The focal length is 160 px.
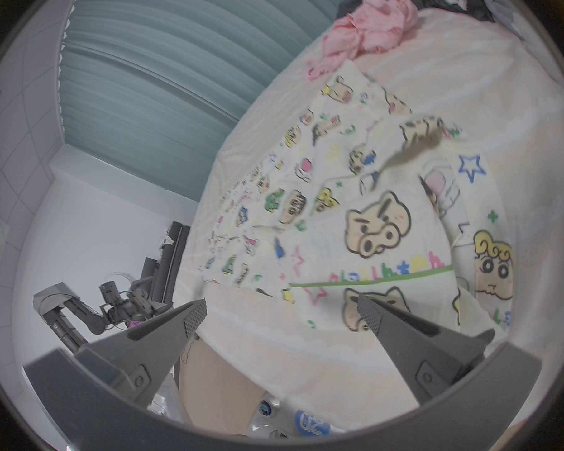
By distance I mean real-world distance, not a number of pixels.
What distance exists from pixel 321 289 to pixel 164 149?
2.249 meters

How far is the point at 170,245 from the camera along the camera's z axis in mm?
2036

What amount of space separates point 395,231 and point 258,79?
1.567m

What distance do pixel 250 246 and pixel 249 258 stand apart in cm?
2.4

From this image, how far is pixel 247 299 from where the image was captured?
0.827 feet

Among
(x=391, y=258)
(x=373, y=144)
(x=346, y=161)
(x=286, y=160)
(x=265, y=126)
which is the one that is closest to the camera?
(x=391, y=258)

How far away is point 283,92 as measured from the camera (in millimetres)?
540

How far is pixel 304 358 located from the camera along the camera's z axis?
0.458 ft

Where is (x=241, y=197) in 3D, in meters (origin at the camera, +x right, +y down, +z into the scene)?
(-0.105, -0.072, 0.411)

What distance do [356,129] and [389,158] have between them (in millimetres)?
81

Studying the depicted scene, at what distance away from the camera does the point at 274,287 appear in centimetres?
20.2

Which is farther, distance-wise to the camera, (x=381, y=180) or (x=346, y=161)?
(x=346, y=161)

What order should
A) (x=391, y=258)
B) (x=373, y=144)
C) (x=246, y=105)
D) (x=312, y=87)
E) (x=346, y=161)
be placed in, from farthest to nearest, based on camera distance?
(x=246, y=105)
(x=312, y=87)
(x=346, y=161)
(x=373, y=144)
(x=391, y=258)

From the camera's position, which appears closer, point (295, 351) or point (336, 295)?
point (336, 295)

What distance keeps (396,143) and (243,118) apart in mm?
1278

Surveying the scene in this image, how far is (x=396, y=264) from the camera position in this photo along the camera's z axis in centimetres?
8.6

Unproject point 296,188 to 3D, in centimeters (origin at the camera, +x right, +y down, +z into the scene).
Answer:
(2.3, -5.6, 24.1)

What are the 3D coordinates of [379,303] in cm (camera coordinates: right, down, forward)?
(5.2, 4.2, 7.4)

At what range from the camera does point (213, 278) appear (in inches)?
13.39

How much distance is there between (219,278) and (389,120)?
1.256 ft

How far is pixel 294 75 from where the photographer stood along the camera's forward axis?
1.736 feet

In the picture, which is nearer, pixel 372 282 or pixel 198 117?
pixel 372 282

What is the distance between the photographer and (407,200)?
91 mm
